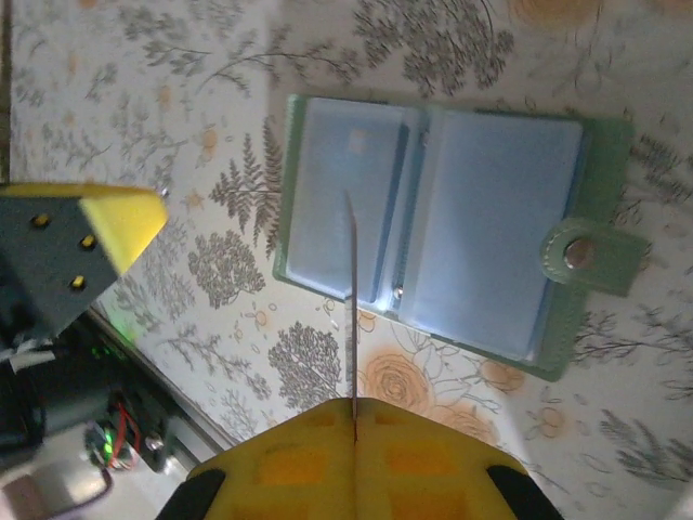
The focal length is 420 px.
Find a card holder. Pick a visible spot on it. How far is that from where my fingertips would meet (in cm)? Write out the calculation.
Where the fingertips would meet: pixel (355, 420), depth ≈ 9.3 cm
Card holder: pixel (462, 194), depth ≈ 17.5 cm
Forward = object depth - fingertip depth = 17.5 - 9.3 = 8.2 cm
Right of the fingertips ≈ 4.6 cm
Down from the fingertips ≈ -6.3 cm
Distance = sqrt(forward^2 + right^2 + down^2) = sqrt(8.2^2 + 4.6^2 + (-6.3)^2) = 11.3 cm
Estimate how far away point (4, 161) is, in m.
0.48
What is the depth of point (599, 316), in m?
0.16
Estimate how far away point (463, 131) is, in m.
0.17
